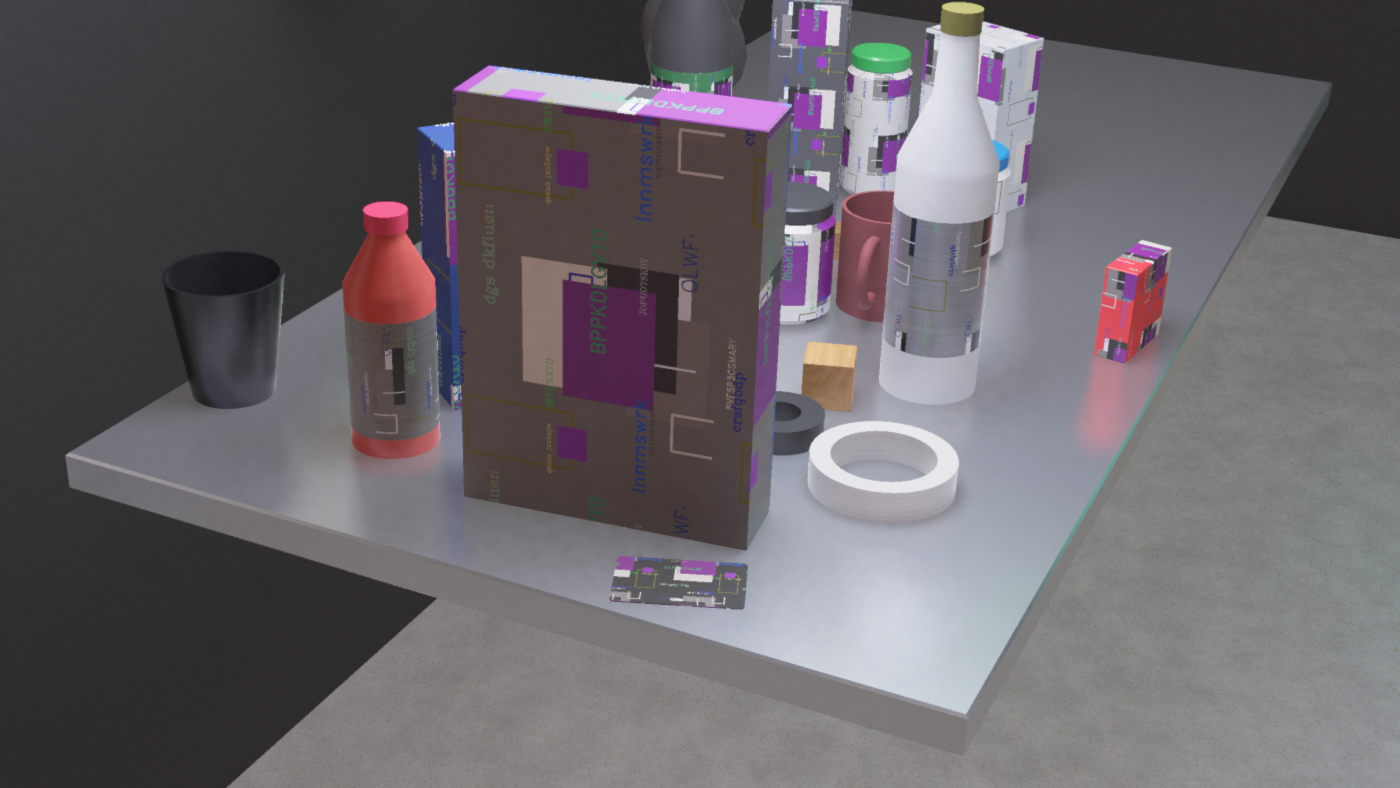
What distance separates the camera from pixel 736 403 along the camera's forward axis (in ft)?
3.94

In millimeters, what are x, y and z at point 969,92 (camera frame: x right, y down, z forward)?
(196, -219, 1361)

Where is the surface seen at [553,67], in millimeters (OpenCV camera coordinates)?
(-195, -435, 2492)

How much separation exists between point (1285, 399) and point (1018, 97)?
1561 millimetres

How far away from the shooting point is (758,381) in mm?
1197

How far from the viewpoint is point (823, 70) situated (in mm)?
1724

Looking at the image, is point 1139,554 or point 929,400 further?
point 1139,554

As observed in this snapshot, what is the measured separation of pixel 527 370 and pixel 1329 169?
9.759ft

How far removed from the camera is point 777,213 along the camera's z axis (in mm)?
1171

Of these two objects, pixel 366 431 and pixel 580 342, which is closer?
pixel 580 342

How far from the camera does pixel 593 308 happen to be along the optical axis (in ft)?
3.94

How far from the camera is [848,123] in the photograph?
182.4 cm

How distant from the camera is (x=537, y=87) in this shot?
1.18 metres

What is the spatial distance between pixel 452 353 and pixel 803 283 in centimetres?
31.9

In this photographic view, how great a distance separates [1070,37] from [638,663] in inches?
81.52

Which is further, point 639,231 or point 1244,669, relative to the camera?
point 1244,669

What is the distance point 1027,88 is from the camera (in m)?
1.77

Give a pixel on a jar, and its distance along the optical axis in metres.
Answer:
(875, 116), 1.802 metres
